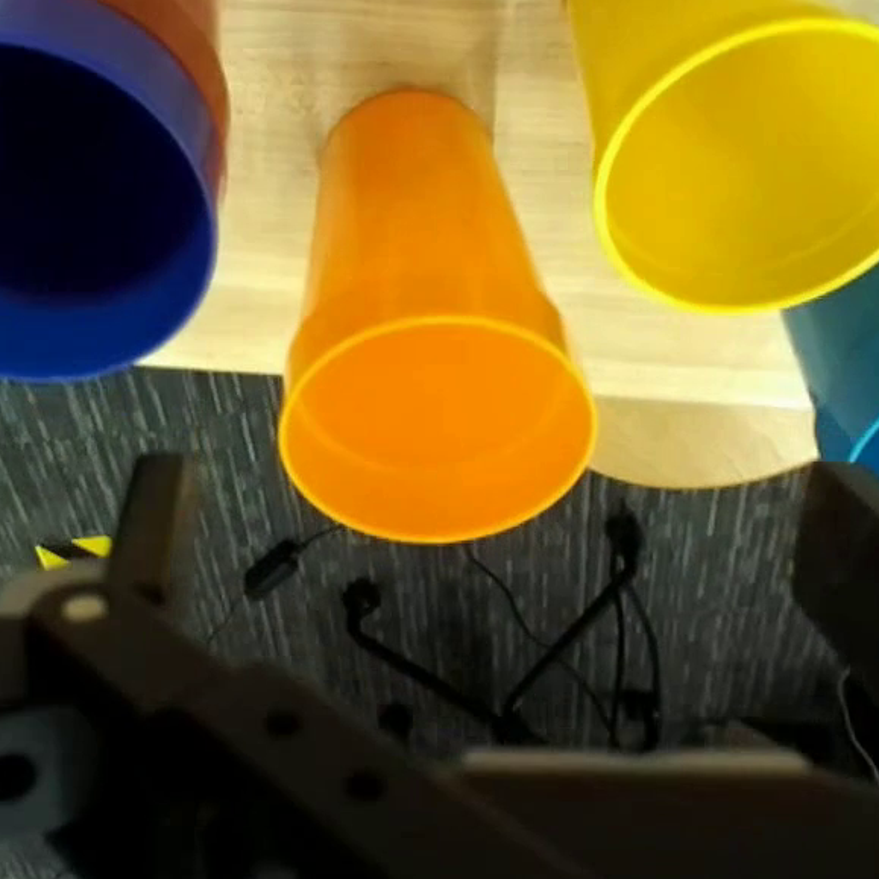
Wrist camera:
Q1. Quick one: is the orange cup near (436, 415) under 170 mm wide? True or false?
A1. True

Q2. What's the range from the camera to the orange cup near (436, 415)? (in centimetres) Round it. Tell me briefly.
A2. Along the camera's viewing axis, the orange cup near (436, 415) is 36 cm out.

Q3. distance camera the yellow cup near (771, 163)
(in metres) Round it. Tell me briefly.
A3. The yellow cup near (771, 163) appears at a camera distance of 0.33 m.

